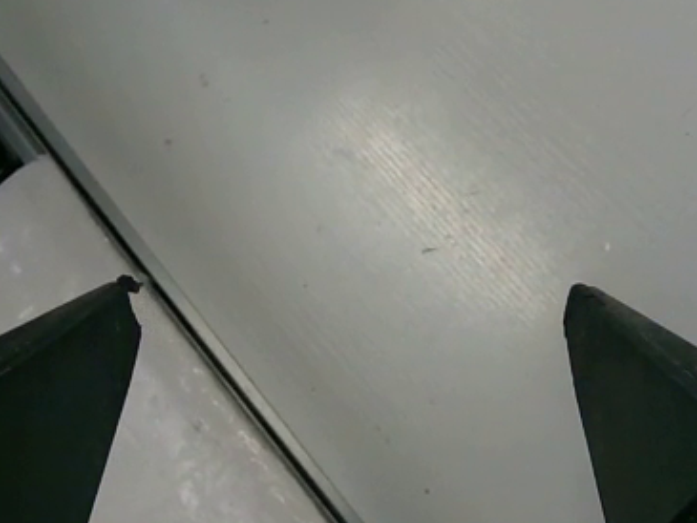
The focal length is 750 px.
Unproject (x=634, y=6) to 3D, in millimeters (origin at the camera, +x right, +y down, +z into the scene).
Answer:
(146, -130, 367)

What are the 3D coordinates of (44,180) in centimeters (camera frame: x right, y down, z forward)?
(-17.2, -4.6, 42.8)

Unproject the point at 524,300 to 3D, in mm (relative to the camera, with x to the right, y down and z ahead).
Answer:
(83, 18, 353)

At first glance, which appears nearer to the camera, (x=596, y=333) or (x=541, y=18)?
(x=596, y=333)

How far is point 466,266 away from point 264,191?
4.52 inches

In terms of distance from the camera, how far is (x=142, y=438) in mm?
383

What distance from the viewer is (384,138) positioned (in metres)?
0.387

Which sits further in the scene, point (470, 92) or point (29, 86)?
point (29, 86)

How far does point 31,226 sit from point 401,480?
9.69 inches

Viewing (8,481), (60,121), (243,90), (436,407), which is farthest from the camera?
(60,121)

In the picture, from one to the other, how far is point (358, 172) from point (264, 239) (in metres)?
0.060

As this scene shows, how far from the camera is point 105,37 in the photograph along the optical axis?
44.7 centimetres

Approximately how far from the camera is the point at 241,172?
0.404m

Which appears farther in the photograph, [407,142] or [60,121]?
[60,121]

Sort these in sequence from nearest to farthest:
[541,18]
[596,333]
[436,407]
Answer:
[596,333]
[436,407]
[541,18]

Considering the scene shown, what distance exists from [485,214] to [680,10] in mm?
143

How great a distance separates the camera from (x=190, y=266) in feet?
1.316

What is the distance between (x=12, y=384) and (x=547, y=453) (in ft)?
0.913

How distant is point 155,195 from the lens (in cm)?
41.5

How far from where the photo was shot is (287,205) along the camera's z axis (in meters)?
0.394

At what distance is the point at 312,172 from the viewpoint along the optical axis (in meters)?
0.394

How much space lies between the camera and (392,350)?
0.364 metres

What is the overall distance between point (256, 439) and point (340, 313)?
0.237ft
